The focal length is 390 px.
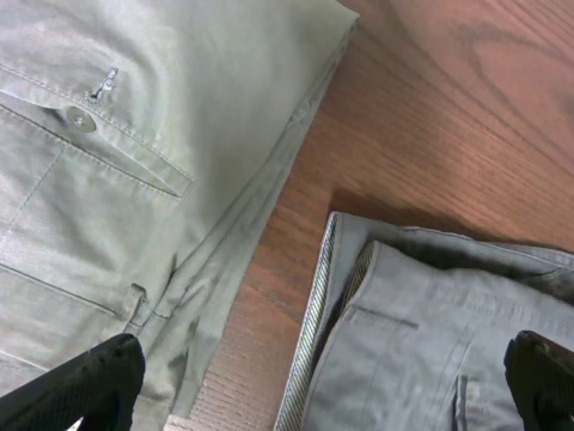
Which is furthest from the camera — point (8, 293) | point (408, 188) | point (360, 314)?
point (408, 188)

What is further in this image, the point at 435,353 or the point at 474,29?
the point at 474,29

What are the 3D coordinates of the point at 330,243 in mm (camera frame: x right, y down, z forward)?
(28, 18, 245)

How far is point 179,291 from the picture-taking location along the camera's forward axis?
22.1 centimetres

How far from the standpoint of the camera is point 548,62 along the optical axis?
0.297m

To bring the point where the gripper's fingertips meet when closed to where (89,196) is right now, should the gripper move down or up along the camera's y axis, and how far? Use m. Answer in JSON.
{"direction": "up", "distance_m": 0.044}

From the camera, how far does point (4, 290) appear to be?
20.2 centimetres

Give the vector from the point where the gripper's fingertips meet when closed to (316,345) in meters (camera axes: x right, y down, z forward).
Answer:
(0.010, 0.047, 0.145)

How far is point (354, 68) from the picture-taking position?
0.268m

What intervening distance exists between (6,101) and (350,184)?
194mm

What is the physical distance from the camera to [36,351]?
20.3cm

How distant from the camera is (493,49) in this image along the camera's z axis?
0.289 meters

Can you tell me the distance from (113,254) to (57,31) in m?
0.119

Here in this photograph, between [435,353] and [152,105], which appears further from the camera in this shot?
[435,353]

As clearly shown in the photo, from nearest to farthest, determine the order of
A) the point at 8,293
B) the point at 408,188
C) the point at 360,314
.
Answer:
1. the point at 8,293
2. the point at 360,314
3. the point at 408,188

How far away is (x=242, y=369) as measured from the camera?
0.790 feet

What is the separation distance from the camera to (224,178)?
0.222 meters

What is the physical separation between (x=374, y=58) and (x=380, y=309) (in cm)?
17.4

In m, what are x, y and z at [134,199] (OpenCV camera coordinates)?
(-0.082, -0.009, 0.219)

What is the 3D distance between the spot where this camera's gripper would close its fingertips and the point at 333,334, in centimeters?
15.0

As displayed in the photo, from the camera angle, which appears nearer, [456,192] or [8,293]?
[8,293]

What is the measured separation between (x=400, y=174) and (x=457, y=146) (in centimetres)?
5.3

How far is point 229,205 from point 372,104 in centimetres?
12.6

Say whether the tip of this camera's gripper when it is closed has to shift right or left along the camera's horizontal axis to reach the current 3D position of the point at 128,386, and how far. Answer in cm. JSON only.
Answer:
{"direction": "left", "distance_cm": 4.6}

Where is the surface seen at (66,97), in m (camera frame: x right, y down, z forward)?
(-0.114, -0.061, 0.213)

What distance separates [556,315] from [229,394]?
0.770ft

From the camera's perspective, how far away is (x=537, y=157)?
28.8 centimetres
